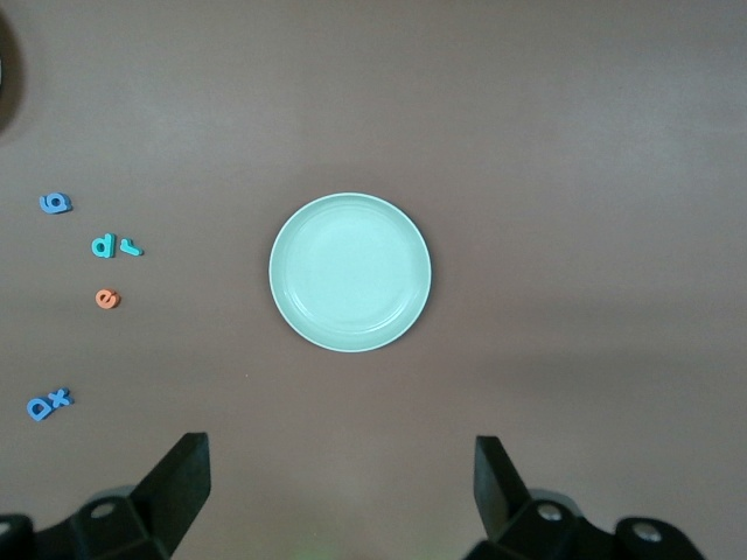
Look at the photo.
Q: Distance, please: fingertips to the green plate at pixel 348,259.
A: Roughly 16.4 inches.
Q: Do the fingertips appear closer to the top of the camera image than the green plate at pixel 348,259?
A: No.
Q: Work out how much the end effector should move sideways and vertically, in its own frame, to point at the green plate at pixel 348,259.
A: Left 0.8 inches / up 1.6 inches.
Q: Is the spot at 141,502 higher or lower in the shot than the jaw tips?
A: Lower.
